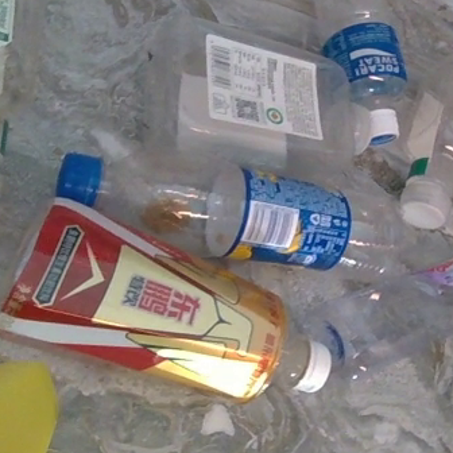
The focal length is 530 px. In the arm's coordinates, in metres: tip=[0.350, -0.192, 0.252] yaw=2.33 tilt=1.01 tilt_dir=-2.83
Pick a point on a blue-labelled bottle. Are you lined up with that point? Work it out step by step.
Blue-labelled bottle: at (359, 38)
Where the gripper would land if lowered straight down: (52, 414)
Offset right in the image ~ 0.160 m
Offset up in the image ~ 0.273 m
Image right, in the arm's axes = (cos(yaw), sin(yaw)) = (cos(2.33), sin(2.33)) = (-0.688, 0.725)
Image up, in the arm's axes = (-sin(yaw), cos(yaw)) = (-0.725, -0.688)
Move = offset right * image right + offset up * image up = 0.160 * (-0.688, 0.725) + 0.273 * (-0.725, -0.688) = (-0.308, -0.072) m
New position = tip + move = (0.350, -0.192) + (-0.308, -0.072) = (0.042, -0.264) m
Length of the move = sqrt((-0.308)**2 + (-0.072)**2) = 0.316 m
Lined up (within 0.02 m)? 0.316 >= 0.02, so no
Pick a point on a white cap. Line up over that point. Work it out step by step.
White cap: at (317, 371)
Where the gripper would land if lowered straight down: (52, 414)
Offset right in the image ~ 0.132 m
Offset up in the image ~ 0.026 m
Image right, in the arm's axes = (cos(yaw), sin(yaw)) = (cos(2.33), sin(2.33)) = (-0.688, 0.725)
Image up, in the arm's axes = (-sin(yaw), cos(yaw)) = (-0.725, -0.688)
Move = offset right * image right + offset up * image up = 0.132 * (-0.688, 0.725) + 0.026 * (-0.725, -0.688) = (-0.110, 0.078) m
New position = tip + move = (0.350, -0.192) + (-0.110, 0.078) = (0.240, -0.114) m
Length of the move = sqrt((-0.110)**2 + 0.078**2) = 0.135 m
Lined up to begin with (within 0.02 m)? 0.135 >= 0.02, so no
